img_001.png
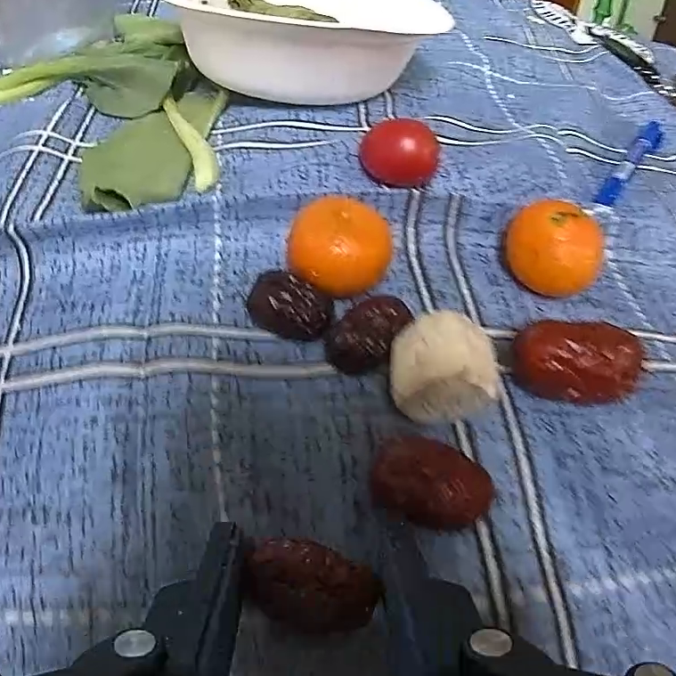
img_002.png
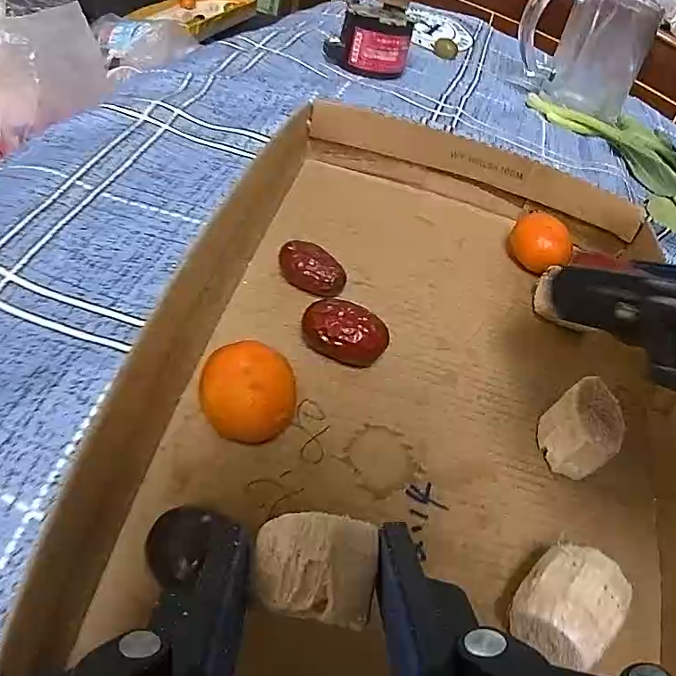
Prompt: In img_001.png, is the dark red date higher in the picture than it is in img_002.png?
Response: No

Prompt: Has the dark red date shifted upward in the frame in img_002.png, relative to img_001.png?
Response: Yes

